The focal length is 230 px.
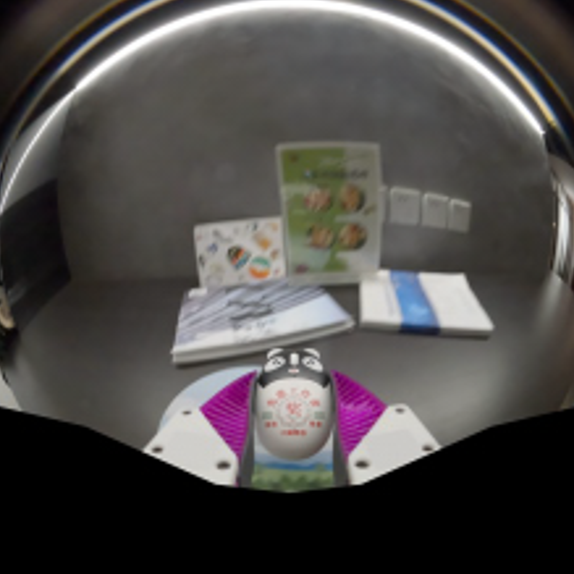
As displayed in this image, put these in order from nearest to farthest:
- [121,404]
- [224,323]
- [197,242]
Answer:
1. [121,404]
2. [224,323]
3. [197,242]

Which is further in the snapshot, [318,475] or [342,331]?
[342,331]

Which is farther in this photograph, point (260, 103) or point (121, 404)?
point (260, 103)

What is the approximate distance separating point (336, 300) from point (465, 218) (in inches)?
19.18

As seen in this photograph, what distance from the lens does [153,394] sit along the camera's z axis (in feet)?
0.86

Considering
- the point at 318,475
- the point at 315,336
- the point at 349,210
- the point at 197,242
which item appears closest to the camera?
the point at 318,475

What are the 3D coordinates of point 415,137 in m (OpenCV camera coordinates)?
(0.332, -0.386, 0.425)

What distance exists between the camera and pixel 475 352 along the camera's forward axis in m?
0.29

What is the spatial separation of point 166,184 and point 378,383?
24.96 inches

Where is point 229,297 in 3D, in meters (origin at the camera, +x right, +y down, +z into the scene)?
(-0.123, 0.022, 0.479)

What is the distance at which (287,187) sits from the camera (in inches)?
17.21

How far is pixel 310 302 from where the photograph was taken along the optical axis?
0.45 meters

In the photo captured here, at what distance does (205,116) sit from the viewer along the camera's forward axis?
418 millimetres

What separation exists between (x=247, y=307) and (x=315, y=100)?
50.3 cm

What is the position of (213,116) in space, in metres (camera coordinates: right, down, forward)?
(-0.180, -0.414, 0.419)

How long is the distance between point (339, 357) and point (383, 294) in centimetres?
19.0

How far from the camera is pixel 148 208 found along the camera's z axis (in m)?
0.52

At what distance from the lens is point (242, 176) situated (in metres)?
0.49

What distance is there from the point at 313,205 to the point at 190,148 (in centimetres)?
34.4

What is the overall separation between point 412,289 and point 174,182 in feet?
2.09

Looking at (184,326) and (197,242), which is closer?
(184,326)

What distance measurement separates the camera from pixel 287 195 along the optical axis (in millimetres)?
445

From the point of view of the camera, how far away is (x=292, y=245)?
0.49 metres
